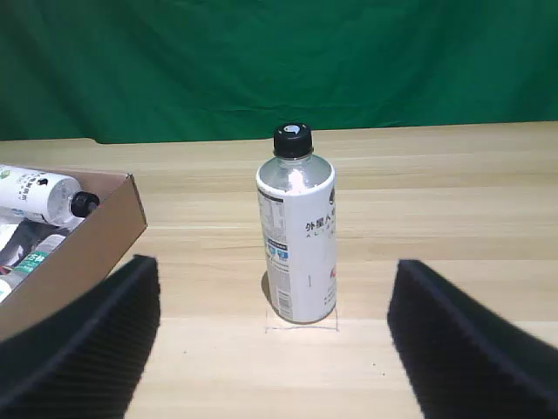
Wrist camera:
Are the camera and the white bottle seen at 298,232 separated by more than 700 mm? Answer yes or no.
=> No.
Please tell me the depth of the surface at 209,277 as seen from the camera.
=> Looks like 472 mm.
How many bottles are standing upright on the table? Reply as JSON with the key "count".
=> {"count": 1}
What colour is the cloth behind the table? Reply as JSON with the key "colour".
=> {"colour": "green"}
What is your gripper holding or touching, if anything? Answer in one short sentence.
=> My gripper is not holding or touching anything.
